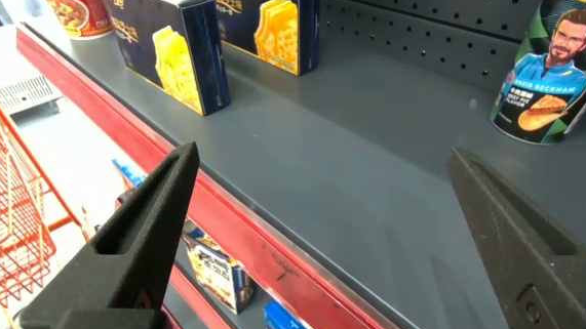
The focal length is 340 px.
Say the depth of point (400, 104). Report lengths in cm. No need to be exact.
Approx. 36 centimeters.
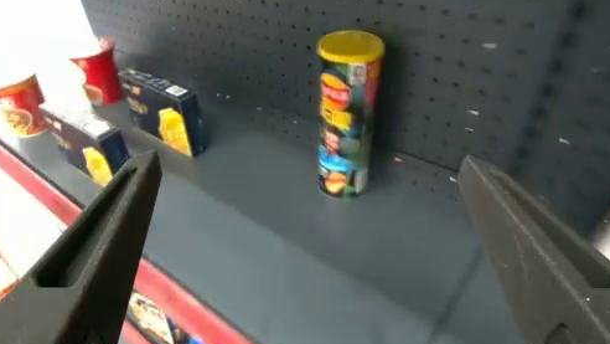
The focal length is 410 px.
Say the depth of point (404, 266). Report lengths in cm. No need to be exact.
Approx. 45 centimeters.
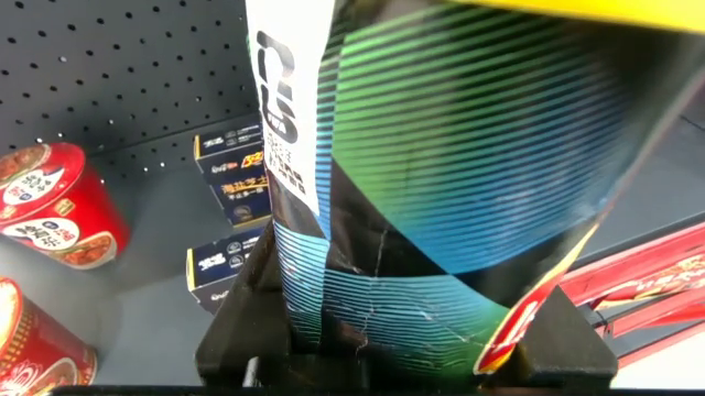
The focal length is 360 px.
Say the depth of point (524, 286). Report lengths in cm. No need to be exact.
Approx. 5 centimeters.
